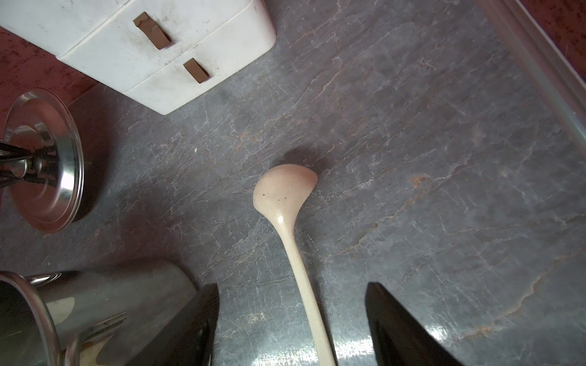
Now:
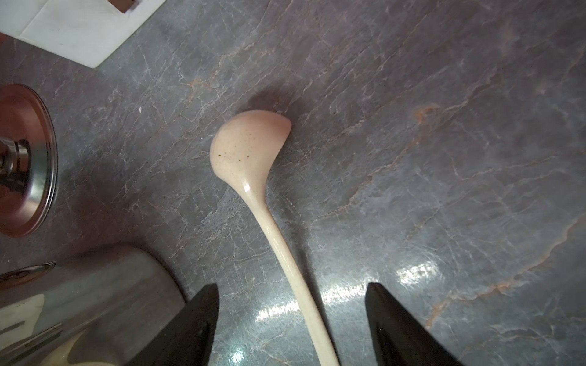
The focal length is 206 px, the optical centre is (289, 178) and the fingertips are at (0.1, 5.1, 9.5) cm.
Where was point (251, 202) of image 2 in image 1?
[283, 233]
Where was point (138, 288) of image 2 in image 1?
[165, 301]
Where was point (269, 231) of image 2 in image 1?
[293, 258]
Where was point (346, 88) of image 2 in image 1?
[360, 154]
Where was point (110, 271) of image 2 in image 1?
[142, 282]
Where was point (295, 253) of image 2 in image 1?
[311, 281]
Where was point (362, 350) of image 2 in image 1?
out of view
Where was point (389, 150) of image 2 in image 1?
[392, 204]
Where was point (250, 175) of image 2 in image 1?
[285, 212]
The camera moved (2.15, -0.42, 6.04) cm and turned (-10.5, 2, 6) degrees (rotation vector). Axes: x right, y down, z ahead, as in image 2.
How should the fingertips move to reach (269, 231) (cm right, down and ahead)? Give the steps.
In image 1: (293, 258)
Lens distortion: small
Corrected for the turn = (293, 258) rotated by (10.5, -2, -6) degrees = (292, 217)
Disparity in x = 292 - 269 = 23 px
Pixels from centre = 292 - 289 = 3 px
Depth = (focal length * move right - pixels from centre * move ahead) / disparity = (206 * 2.15 - 3 * 6.04) / 23 = (442.9 - 18.12) / 23 = 424.78 / 23 = 18.5 cm
Right of the camera: about -1.8 cm
Down from the camera: about 4.4 cm
Offset = (right, down, depth) - fingertips = (-1.8, 4.4, 18.5) - (0.1, 5.1, 9.5) = (-1.9, -0.7, 9.0) cm
Between the fingers? no
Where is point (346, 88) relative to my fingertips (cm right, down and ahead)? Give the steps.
In image 1: (360, 154)
Lens distortion: small, but non-square pixels can throw off triangulation
Depth by eye: about 20.4 cm
Right of the camera: about 5.6 cm
Down from the camera: about -8.4 cm
Offset = (right, down, depth) - fingertips = (5.6, -8.4, 20.4) - (0.1, 5.1, 9.5) = (5.5, -13.5, 10.9) cm
Between the fingers? no
